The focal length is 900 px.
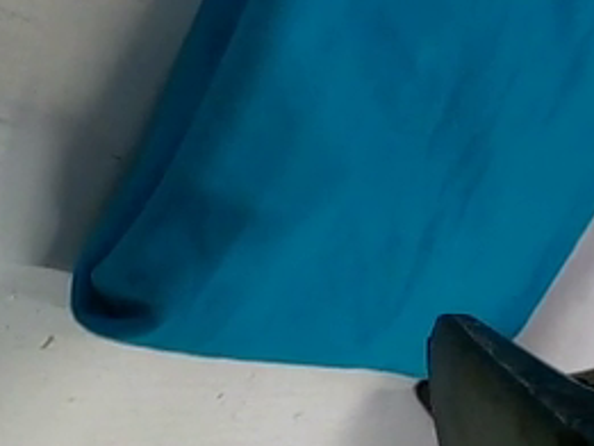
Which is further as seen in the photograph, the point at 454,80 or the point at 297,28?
the point at 454,80

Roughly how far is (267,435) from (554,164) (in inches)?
4.43

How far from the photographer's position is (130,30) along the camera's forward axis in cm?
14.4

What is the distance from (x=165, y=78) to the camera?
15.6 cm

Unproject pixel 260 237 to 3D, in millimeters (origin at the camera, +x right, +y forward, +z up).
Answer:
(-7, 171, -3)

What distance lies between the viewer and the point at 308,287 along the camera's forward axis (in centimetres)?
19.3

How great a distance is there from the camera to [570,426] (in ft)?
0.32

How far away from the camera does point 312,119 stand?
16.4cm

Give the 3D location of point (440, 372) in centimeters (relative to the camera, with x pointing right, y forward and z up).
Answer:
(2.2, 14.2, -2.3)

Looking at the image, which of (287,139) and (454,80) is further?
(454,80)

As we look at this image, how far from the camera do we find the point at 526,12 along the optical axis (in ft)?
0.66

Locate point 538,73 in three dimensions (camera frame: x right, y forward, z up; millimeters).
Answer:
(57, 220, 36)

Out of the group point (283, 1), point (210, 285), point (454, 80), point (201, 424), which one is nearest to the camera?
point (283, 1)

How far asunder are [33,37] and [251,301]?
7.2 cm

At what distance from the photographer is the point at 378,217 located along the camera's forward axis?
199mm

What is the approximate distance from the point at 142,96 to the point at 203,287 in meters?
0.04

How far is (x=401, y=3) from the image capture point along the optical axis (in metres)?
0.17

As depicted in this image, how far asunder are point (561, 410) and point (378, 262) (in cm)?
11.1

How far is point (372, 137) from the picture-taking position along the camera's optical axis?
0.18m

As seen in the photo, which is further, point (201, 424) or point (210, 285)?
point (201, 424)

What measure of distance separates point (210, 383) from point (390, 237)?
58 mm

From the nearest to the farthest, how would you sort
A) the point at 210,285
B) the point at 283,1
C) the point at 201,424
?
the point at 283,1 < the point at 210,285 < the point at 201,424
